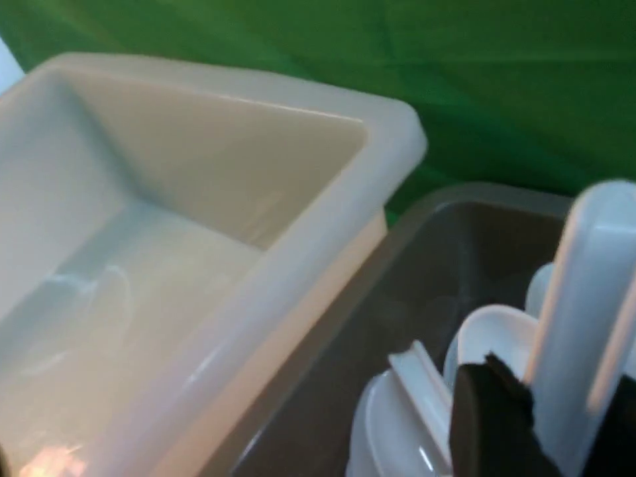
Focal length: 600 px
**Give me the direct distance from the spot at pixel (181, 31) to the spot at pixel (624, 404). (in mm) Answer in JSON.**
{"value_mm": 415}

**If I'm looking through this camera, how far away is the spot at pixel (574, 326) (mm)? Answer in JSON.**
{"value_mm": 89}

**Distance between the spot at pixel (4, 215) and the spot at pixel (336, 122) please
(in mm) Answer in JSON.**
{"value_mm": 349}

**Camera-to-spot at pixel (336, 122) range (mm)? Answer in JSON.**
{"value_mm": 322}

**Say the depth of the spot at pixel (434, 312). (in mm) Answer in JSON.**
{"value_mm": 332}

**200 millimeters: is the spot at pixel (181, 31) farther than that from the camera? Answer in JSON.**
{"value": true}

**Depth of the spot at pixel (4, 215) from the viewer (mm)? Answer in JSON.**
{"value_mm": 523}

